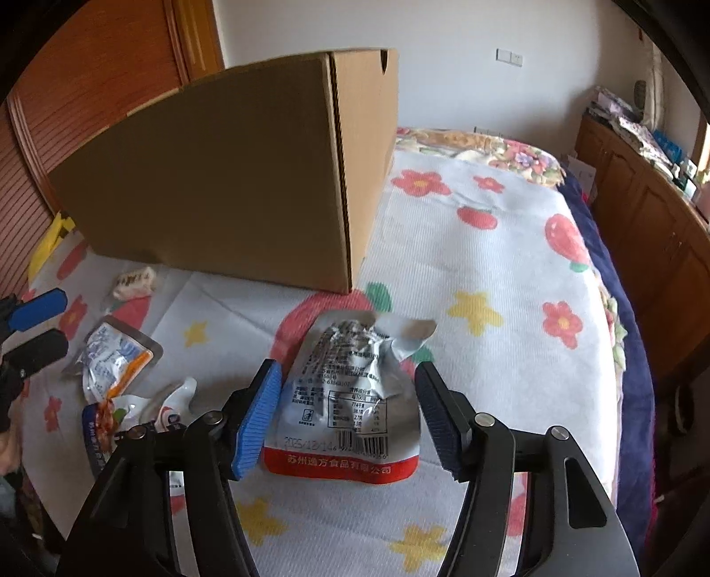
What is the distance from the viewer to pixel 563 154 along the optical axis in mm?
1252

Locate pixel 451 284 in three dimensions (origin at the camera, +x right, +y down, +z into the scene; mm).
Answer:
(62, -6, 156)

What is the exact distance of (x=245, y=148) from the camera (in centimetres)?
9.0

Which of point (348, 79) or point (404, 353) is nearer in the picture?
point (348, 79)

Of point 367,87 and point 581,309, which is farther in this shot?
point 581,309

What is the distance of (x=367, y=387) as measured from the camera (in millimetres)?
102

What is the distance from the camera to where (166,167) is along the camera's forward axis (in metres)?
0.101

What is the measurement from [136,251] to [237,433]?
0.642 ft

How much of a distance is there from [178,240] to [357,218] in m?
0.115

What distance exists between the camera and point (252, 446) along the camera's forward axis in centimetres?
7.4

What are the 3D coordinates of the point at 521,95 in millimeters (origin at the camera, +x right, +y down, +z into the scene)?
(1081, -1237, 1105)

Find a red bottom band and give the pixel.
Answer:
(340, 466)

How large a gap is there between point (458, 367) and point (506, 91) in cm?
187.8

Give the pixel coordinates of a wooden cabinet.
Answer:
(657,231)

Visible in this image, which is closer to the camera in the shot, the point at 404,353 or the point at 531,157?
the point at 404,353

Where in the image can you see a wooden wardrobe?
(89, 67)

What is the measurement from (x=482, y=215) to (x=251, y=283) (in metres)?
0.181

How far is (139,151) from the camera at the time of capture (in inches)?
3.65

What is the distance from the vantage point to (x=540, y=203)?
20.7cm

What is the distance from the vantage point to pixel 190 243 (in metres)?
0.149
